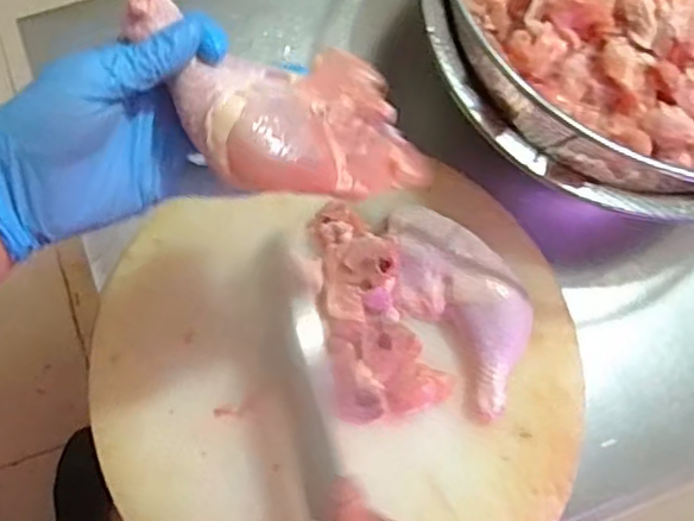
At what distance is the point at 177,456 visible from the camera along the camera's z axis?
1.963ft

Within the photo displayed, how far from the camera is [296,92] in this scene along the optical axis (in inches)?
14.41

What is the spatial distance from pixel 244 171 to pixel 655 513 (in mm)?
1330

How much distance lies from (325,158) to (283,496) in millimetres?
335

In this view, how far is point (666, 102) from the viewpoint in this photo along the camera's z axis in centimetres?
59.6

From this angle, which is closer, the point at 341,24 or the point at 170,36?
the point at 170,36

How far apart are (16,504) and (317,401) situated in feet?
3.427

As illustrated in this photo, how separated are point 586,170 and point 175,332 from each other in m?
0.355

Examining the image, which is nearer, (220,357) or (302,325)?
(302,325)

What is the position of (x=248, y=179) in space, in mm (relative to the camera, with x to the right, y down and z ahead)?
(-49, -41, 355)

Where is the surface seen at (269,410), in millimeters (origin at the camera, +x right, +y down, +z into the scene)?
(-67, 122, 618)

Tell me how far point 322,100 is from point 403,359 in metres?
0.302

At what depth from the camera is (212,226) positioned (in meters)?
0.624

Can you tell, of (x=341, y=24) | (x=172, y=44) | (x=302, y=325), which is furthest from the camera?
(x=341, y=24)

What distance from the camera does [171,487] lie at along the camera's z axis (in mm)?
592

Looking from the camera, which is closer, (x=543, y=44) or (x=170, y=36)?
(x=170, y=36)

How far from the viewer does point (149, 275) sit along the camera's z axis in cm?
61.0

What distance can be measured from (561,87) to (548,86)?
0.010m

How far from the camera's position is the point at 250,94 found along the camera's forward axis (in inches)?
13.89

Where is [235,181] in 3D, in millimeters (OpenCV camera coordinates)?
(-56, -40, 355)

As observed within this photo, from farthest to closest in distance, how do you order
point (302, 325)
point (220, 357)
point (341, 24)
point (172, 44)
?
point (341, 24)
point (220, 357)
point (302, 325)
point (172, 44)

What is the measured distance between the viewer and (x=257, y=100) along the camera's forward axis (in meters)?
0.354

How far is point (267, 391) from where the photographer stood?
0.621 meters
